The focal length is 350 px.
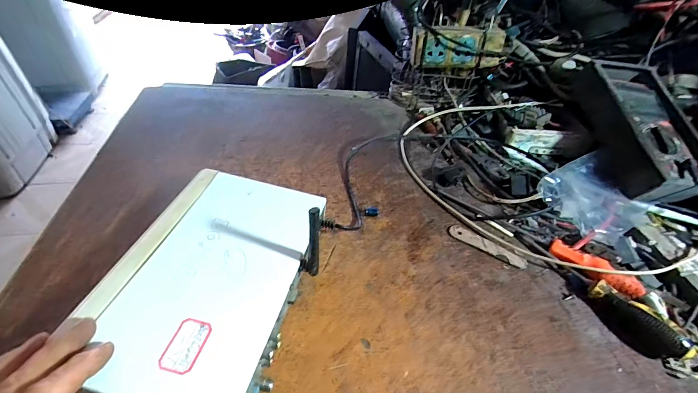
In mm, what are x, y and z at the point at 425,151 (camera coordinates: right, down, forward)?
(117, -69, 532)

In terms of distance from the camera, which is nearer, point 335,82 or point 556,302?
point 556,302

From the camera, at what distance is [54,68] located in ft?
6.505

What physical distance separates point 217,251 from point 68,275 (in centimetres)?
14.3

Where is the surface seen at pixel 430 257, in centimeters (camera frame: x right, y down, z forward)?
(8.9, 6.7, 38.2)

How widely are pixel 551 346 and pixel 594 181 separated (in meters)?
0.264

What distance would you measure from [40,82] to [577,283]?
264.4cm

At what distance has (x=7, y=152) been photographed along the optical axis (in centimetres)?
146.9

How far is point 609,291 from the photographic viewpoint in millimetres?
348

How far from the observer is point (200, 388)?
9.06 inches

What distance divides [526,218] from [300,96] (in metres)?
0.418

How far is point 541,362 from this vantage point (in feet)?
1.012

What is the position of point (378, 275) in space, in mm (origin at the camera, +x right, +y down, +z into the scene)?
(30, 81, 356)

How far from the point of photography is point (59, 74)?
202.2 centimetres

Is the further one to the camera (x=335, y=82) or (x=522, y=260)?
(x=335, y=82)

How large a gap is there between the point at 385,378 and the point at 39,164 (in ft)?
6.707

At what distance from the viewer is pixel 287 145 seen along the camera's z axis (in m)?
0.511

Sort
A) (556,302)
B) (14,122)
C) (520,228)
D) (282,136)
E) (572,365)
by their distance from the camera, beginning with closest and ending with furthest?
(572,365), (556,302), (520,228), (282,136), (14,122)

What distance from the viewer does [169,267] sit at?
0.969 feet

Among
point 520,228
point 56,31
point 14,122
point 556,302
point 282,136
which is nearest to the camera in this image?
point 556,302

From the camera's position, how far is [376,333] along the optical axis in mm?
313

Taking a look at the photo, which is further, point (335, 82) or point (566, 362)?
point (335, 82)

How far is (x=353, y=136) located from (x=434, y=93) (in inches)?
7.42
